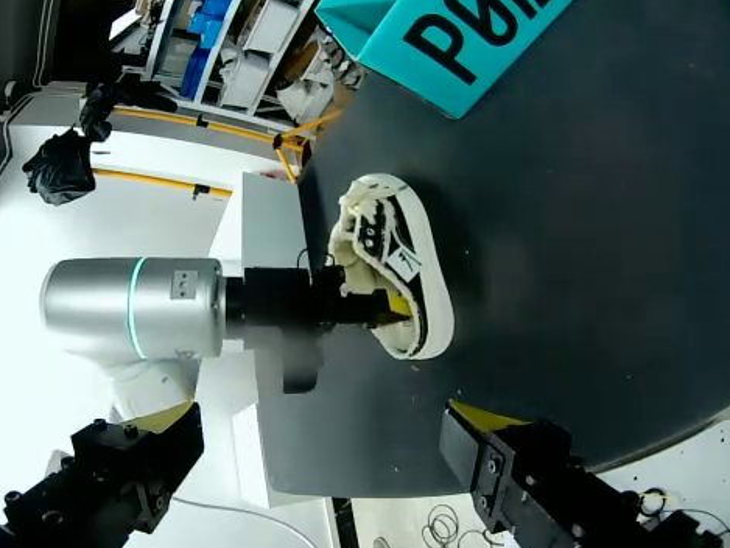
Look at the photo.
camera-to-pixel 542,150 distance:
275 millimeters
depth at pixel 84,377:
1131 millimeters
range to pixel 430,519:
1111 millimeters
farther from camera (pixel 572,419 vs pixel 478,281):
pixel 478,281
